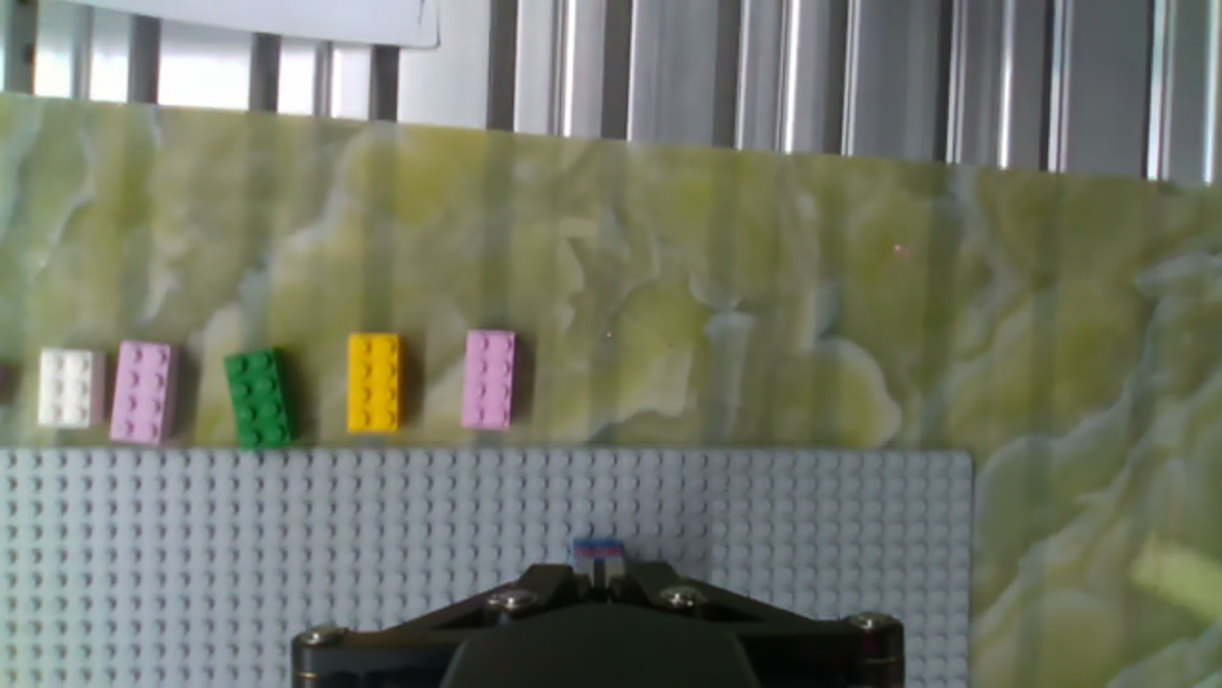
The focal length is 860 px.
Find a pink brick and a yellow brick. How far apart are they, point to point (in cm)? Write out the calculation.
Pink brick: at (489, 344), depth ≈ 28.9 cm
Yellow brick: at (371, 346), depth ≈ 28.5 cm
Offset in the image plane ≈ 3.9 cm
Depth offset = 28.9 - 28.5 = 0.4 cm
Distance = √(offset in the image plane² + depth offset²) = √(3.9² + 0.4²) = 3.9 cm
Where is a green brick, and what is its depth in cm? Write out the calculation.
Pixel: (252, 369)
Opposite edges: (251, 351), (268, 447)
Span in the image = √((268 - 251)² + (447 - 351)²) = 97 px
Physical span ≈ 3.2 cm
Distance = focal length × physical span / span in the image = 860 × 3.2 / 97 = 28.4 cm
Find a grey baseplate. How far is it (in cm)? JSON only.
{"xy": [184, 553], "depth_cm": 28.7}
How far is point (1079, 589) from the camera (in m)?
0.314
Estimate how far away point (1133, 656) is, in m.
0.316
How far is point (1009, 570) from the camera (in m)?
0.312
